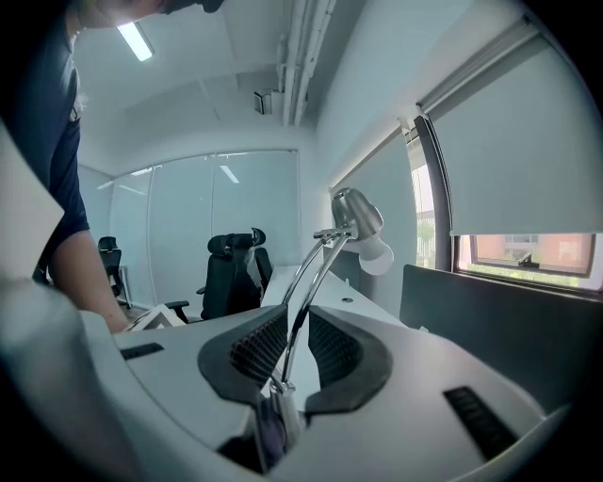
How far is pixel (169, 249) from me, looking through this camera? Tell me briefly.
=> Depth: 159.1 centimetres.
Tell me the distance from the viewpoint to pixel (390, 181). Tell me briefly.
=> The camera is 73.9 centimetres from pixel (390, 181).
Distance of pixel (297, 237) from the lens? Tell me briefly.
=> 185.8 centimetres.
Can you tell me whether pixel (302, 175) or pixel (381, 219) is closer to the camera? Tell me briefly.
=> Pixel (381, 219) sits closer.
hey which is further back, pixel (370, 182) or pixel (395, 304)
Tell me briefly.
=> Pixel (370, 182) is further away.
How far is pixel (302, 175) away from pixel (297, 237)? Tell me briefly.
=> I get 86.1 centimetres.
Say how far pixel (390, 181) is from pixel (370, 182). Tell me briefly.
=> It's about 21.6 centimetres.
